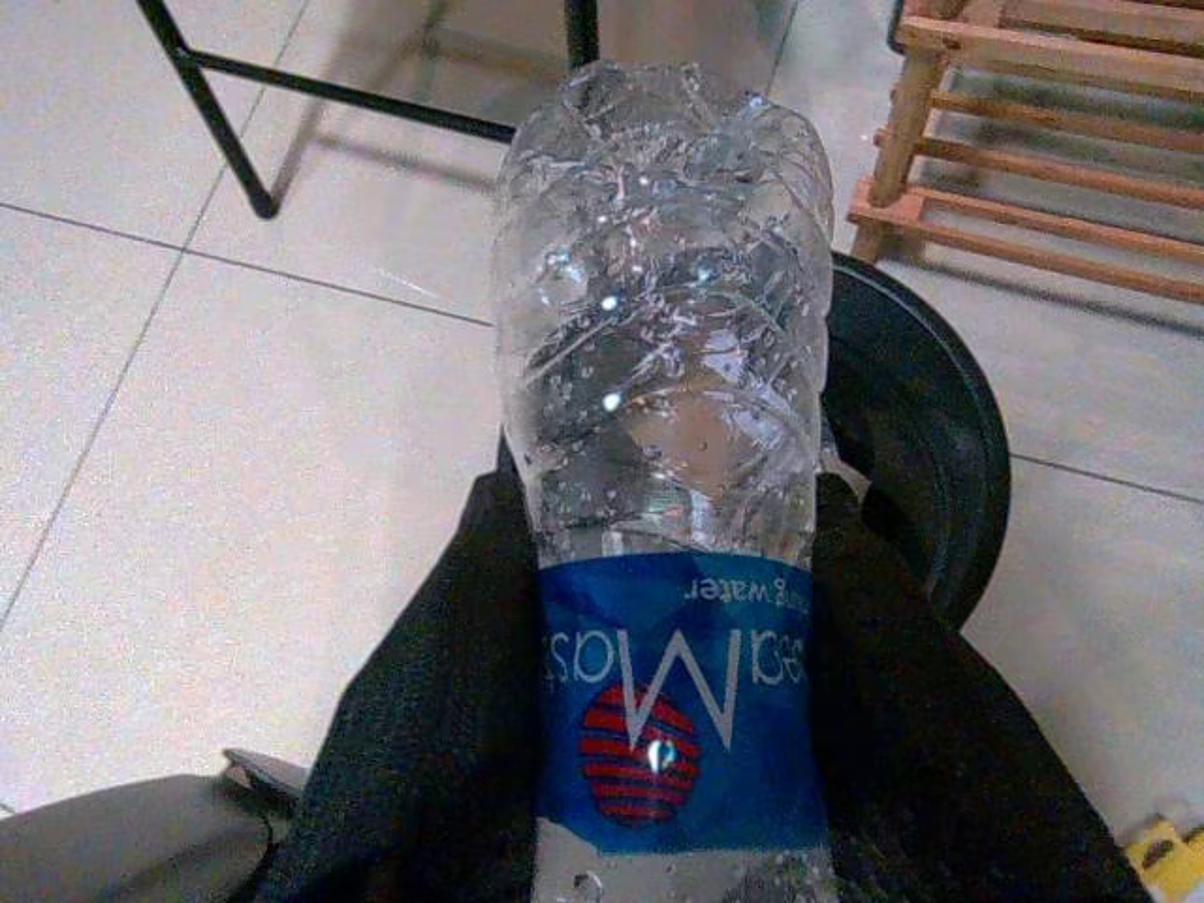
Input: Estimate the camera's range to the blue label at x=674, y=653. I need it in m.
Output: It's 0.063 meters away.
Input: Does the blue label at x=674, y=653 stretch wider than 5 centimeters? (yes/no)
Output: No
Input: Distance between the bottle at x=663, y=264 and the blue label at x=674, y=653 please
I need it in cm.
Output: It comes to 4.1 centimeters.
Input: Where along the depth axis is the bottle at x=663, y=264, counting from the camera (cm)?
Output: About 8.2 centimeters.
